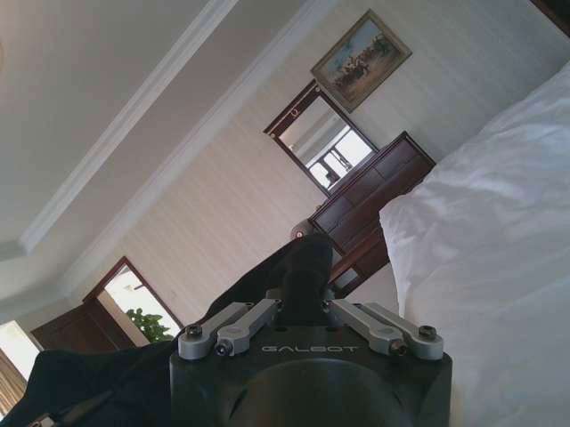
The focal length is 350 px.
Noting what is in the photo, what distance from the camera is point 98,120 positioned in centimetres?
278.3

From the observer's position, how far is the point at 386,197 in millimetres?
3045

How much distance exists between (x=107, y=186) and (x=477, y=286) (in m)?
3.586

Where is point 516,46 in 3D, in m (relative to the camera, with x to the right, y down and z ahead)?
(2.108, -1.524, 3.092)

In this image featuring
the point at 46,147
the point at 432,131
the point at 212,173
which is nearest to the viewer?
the point at 46,147

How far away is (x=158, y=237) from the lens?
13.507 ft

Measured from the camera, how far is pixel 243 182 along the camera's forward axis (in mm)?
3819

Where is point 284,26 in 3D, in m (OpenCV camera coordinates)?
(0.042, -1.894, 3.446)

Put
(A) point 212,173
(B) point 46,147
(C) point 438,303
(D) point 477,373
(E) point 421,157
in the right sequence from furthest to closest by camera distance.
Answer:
(A) point 212,173 > (E) point 421,157 > (B) point 46,147 > (C) point 438,303 > (D) point 477,373

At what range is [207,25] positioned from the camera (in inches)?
105.83

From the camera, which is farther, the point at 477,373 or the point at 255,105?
the point at 255,105

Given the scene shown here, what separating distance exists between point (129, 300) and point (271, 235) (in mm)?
2069

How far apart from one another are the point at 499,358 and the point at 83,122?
306.1cm

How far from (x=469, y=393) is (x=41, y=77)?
2660mm

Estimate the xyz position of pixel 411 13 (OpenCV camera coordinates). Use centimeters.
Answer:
(124.0, -191.8, 326.2)

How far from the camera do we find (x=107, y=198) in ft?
11.756

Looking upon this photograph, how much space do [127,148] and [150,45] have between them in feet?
3.164

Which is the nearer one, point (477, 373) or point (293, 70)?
point (477, 373)

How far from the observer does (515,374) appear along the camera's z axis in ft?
0.803

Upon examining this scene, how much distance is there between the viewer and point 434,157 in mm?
3352

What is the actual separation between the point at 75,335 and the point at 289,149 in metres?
3.197

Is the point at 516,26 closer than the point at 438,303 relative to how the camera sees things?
No

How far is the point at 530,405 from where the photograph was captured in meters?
0.220
